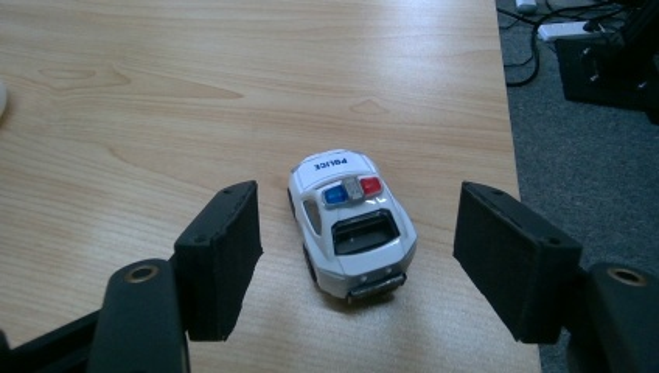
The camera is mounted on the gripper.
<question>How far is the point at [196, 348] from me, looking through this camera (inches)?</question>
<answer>4.9 inches</answer>
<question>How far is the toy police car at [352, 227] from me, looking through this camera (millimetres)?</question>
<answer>120 millimetres</answer>
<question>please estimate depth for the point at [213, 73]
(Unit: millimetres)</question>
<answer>208 millimetres</answer>
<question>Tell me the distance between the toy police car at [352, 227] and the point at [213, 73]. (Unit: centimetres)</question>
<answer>14.5 centimetres</answer>
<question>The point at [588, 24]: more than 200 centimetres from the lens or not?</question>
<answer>no</answer>
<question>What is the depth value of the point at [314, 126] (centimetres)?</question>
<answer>18.4 centimetres</answer>
